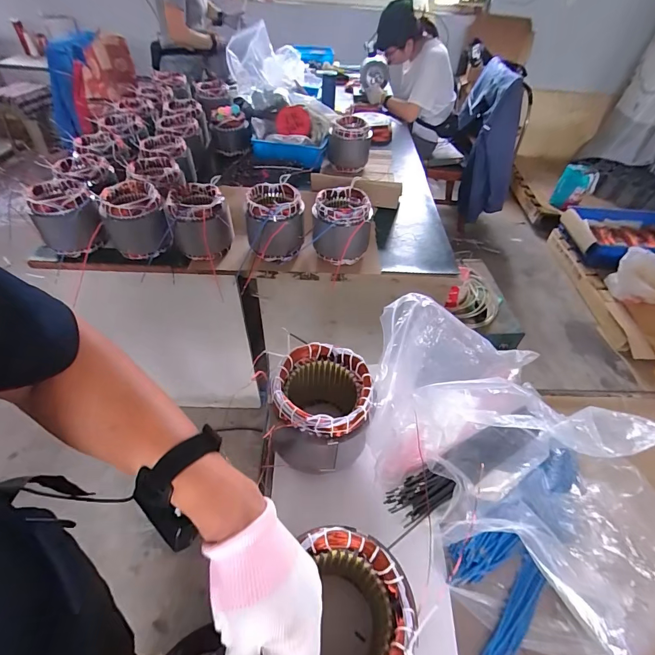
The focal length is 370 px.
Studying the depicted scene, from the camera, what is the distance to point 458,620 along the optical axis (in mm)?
484

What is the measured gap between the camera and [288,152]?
4.810ft

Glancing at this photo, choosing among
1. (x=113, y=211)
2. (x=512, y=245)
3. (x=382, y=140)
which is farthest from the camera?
(x=512, y=245)

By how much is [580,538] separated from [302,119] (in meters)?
1.542

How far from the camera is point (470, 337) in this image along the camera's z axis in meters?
0.536

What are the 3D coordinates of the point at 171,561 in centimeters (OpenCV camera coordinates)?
(-50.5, 75.1, 123.3)

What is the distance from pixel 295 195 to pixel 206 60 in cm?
155.6

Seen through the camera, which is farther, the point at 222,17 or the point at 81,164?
the point at 222,17

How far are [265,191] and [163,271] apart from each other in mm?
372

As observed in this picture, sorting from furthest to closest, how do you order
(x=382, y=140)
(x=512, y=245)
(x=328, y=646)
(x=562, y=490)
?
(x=512, y=245)
(x=382, y=140)
(x=562, y=490)
(x=328, y=646)

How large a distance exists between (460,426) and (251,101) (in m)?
1.613

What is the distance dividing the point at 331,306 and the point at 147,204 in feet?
1.978

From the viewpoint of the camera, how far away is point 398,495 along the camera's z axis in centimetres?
56.5

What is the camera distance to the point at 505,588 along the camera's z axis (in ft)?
1.691

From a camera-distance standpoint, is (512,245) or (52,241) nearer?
(52,241)

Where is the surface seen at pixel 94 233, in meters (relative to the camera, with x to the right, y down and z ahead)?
(-0.638, -0.260, 1.016)

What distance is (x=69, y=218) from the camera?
0.998 metres

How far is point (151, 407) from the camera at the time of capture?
34.4cm

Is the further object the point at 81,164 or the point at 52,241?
the point at 81,164

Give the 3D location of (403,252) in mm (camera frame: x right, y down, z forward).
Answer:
(235, -235, 1142)

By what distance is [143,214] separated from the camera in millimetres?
967

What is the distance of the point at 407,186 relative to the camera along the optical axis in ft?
4.802

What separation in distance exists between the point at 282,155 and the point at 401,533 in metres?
1.402
